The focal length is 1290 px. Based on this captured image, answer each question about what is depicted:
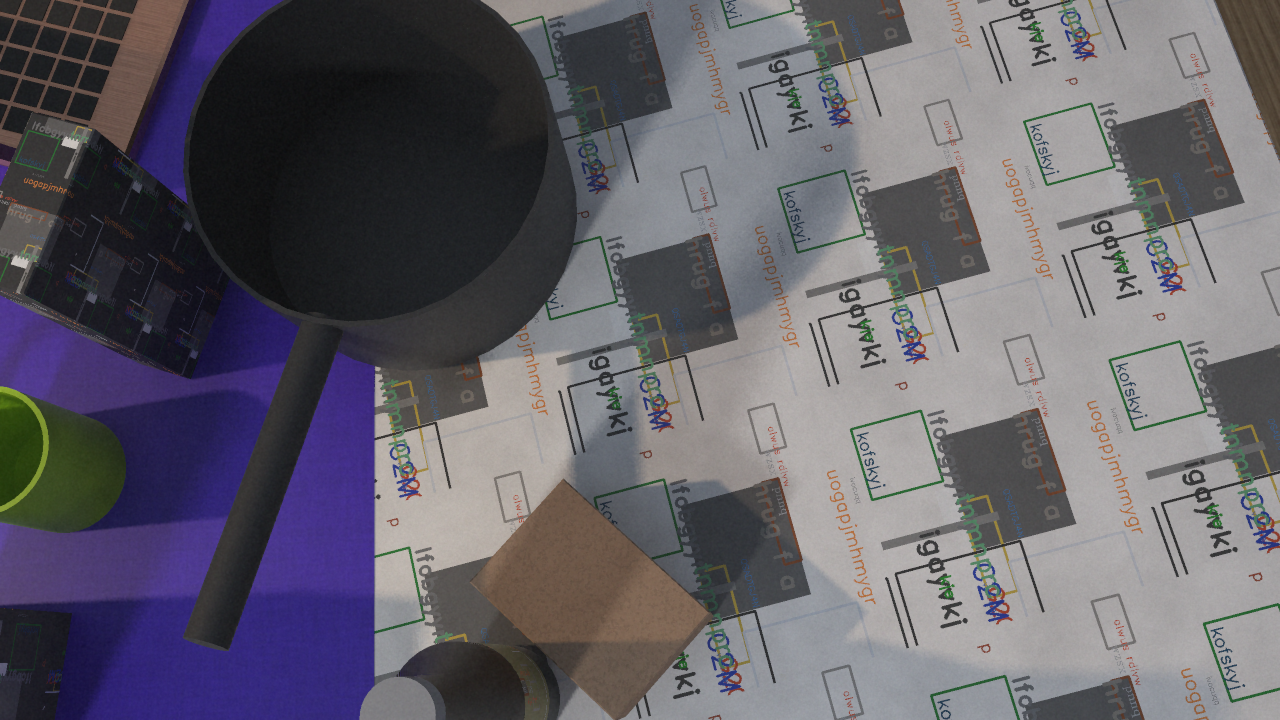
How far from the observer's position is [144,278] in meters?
0.698

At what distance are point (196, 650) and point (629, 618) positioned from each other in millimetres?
263

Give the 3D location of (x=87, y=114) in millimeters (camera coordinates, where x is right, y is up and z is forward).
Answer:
(-349, 155, 813)

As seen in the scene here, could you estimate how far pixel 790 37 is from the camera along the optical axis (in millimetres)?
799

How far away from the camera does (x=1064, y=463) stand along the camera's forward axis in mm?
726

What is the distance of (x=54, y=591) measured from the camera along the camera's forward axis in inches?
29.82

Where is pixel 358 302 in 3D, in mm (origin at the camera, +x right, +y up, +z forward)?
(-170, 35, 779)

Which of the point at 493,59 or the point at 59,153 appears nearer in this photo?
the point at 59,153

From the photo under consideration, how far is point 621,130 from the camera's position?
795 mm

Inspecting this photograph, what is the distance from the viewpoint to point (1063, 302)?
29.42 inches

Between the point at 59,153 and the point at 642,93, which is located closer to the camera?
the point at 59,153

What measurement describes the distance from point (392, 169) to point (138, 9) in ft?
0.666

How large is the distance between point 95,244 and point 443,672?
0.283 meters

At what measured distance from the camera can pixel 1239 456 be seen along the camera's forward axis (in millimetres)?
719

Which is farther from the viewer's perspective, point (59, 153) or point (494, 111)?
point (494, 111)

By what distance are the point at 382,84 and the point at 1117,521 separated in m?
0.511

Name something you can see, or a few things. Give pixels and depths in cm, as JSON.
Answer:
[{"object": "box", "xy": [105, 248], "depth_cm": 65.4}]

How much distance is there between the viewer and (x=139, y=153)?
0.818 m
